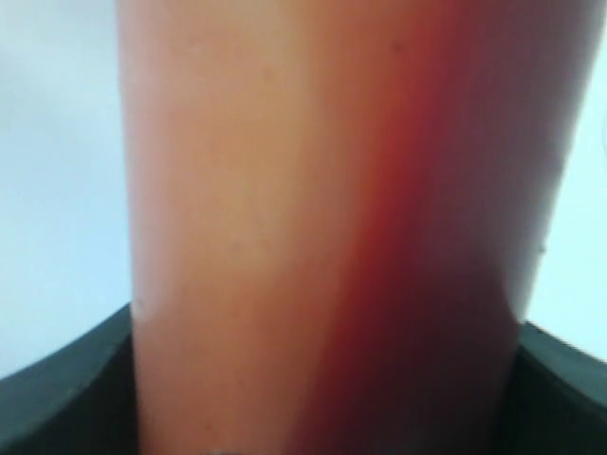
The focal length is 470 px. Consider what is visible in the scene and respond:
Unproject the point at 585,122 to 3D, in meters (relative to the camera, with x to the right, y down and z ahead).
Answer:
(0.167, -0.049, 0.278)

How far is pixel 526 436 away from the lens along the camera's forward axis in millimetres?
85

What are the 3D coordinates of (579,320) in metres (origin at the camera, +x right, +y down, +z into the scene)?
(0.146, 0.060, 0.249)

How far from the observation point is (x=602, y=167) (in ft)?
0.860

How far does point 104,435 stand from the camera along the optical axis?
0.261 ft

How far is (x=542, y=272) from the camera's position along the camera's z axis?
0.279 meters

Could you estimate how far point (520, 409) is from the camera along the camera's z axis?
3.41 inches

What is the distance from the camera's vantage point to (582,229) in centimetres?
26.2

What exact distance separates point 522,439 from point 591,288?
0.196 metres

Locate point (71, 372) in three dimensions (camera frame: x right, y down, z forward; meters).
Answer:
(-0.038, 0.027, 0.077)

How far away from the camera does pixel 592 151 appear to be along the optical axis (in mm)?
272

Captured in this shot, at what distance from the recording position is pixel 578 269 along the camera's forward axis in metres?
0.258

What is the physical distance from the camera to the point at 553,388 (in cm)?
7.8
